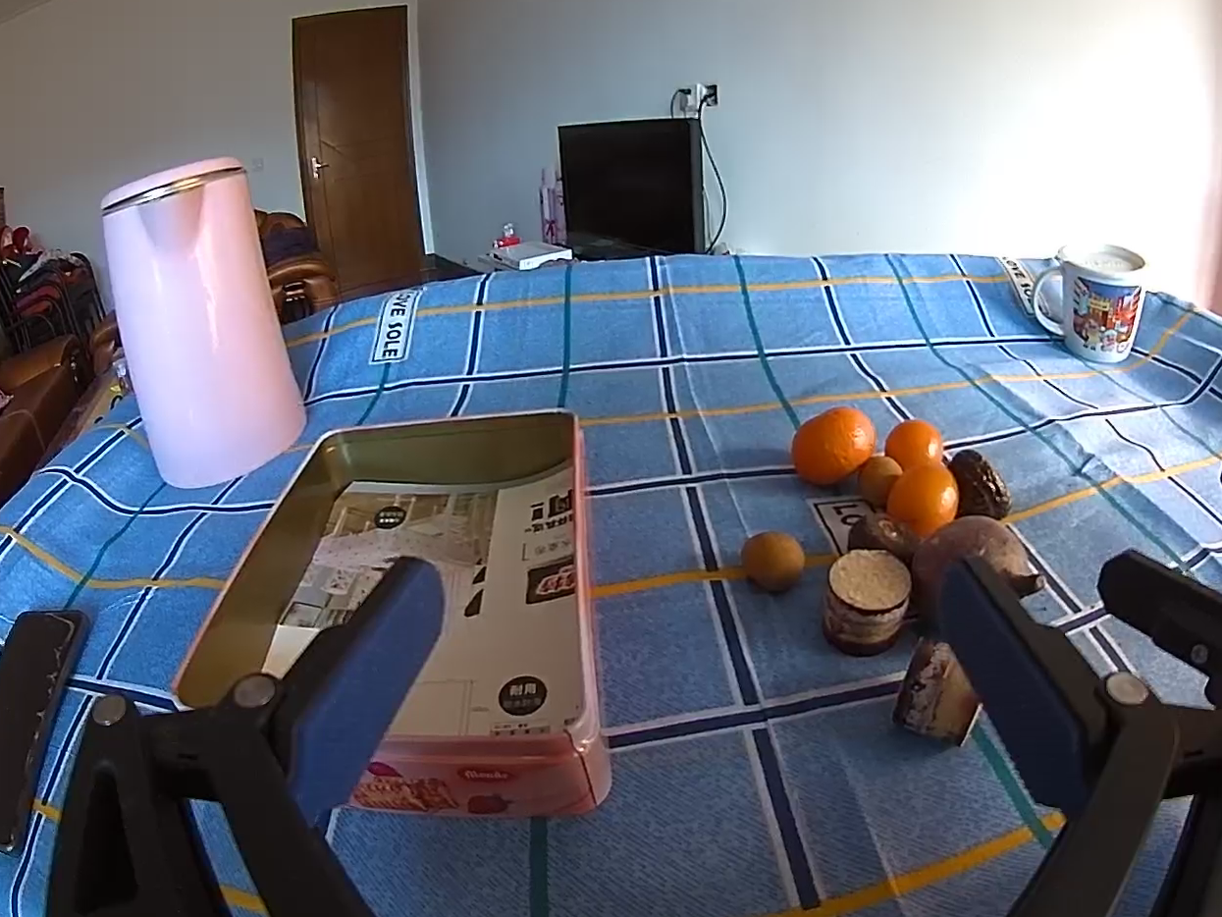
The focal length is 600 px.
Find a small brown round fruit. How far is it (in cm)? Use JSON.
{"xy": [773, 559], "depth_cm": 24.6}
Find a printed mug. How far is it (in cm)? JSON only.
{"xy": [1095, 315], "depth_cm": 45.8}
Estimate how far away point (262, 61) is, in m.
2.84
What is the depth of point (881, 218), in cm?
143.6
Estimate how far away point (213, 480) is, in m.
0.32
